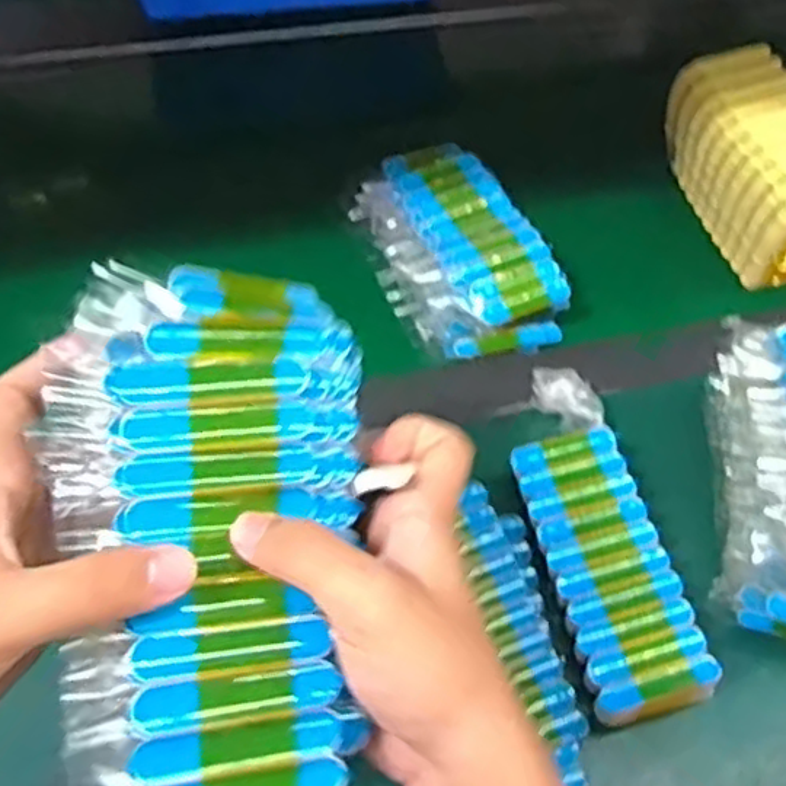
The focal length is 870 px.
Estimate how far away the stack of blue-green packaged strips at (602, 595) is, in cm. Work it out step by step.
Opposite edges: (569, 433), (665, 714)
Physical span: about 16.3 cm
Apparent span = sqrt((665 - 569)^2 + (714 - 433)^2) = 297 px
Depth = focal length * physical span / apparent span = 870 * 16.3 / 297 = 47.7 cm
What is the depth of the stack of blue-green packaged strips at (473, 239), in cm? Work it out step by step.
Opposite edges: (413, 151), (527, 352)
Physical span: about 16.2 cm
Apparent span = sqrt((527 - 413)^2 + (352 - 151)^2) = 231 px
Depth = focal length * physical span / apparent span = 870 * 16.2 / 231 = 61.0 cm
